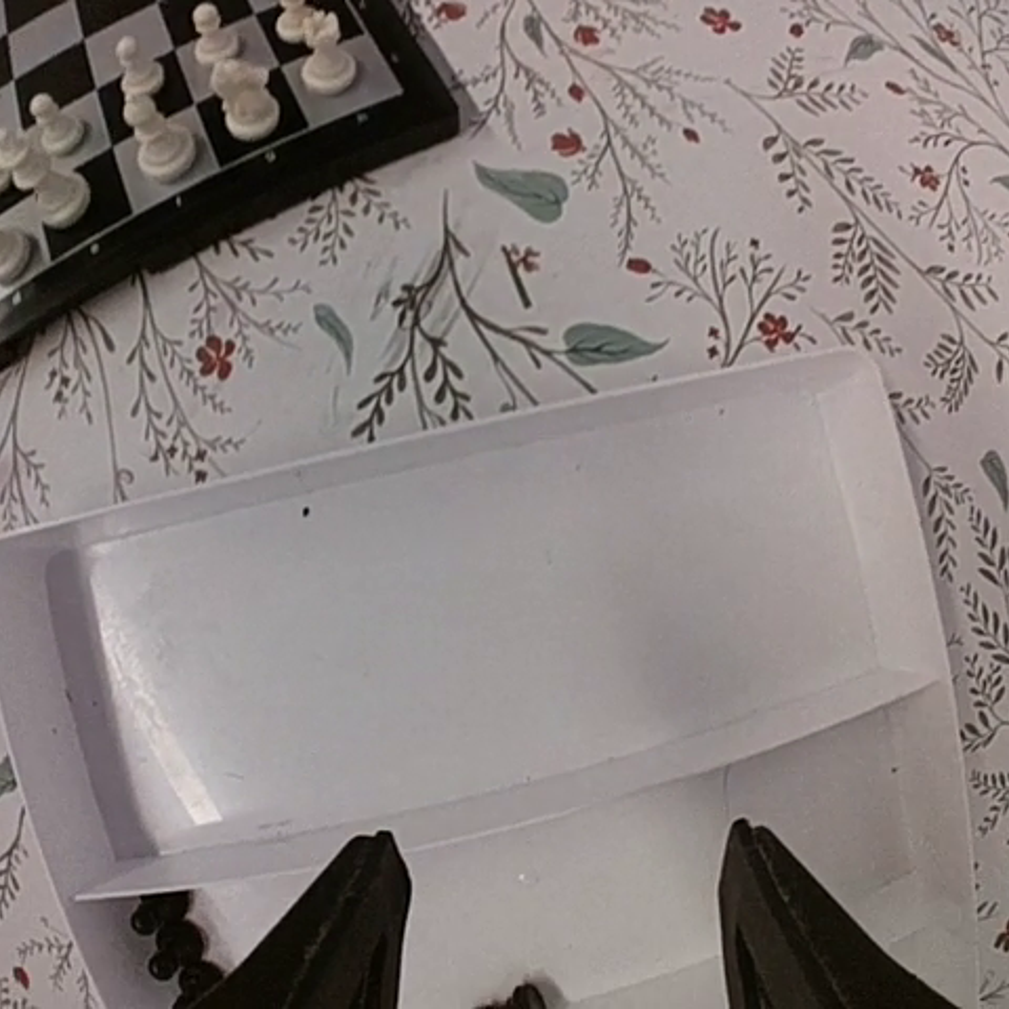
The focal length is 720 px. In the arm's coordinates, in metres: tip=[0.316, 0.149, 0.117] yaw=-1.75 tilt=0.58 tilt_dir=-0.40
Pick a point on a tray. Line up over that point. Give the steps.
Tray: pixel (507, 610)
Going straight down, the gripper lands at: (502, 729)
Gap right in the picture ≈ 0.002 m
Gap up in the picture ≈ 0.034 m
Picture right, in the arm's axes = (cos(yaw), sin(yaw)) = (cos(-1.75), sin(-1.75)) = (-0.178, -0.984)
Picture up, in the arm's axes = (-sin(yaw), cos(yaw)) = (0.984, -0.178)
Move = gap right · picture right + gap up · picture up = 0.002 · (-0.178, -0.984) + 0.034 · (0.984, -0.178) = (0.033, -0.008) m
New position = tip + move = (0.316, 0.149) + (0.033, -0.008) = (0.349, 0.141) m
Distance to move = √(0.033² + (-0.008)²) = 0.034 m
Lined up to begin with (within 0.02 m)? 0.034 ≥ 0.02, so no
